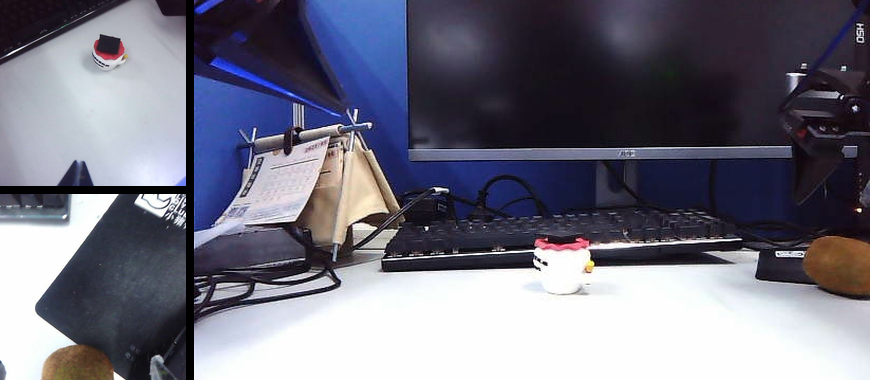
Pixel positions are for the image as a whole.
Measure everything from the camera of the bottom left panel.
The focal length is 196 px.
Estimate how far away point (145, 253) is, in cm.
20.0
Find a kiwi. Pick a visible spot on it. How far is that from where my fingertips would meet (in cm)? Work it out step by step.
Where the fingertips would meet: pixel (77, 362), depth ≈ 9.6 cm
Kiwi: pixel (76, 368), depth ≈ 13.5 cm
Forward = object depth - fingertip depth = 13.5 - 9.6 = 3.9 cm
Right of the fingertips ≈ -0.4 cm
Down from the fingertips ≈ 1.9 cm
Straight-line distance = sqrt(forward^2 + right^2 + down^2) = sqrt(3.9^2 + (-0.4)^2 + 1.9^2) = 4.4 cm
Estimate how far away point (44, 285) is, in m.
0.198
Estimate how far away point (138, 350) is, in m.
0.180
